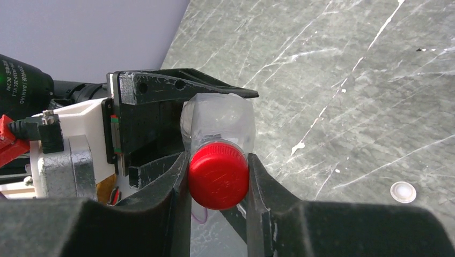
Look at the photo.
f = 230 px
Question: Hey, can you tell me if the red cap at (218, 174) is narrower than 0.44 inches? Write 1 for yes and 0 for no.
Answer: 0

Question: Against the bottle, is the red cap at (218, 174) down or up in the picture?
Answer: Down

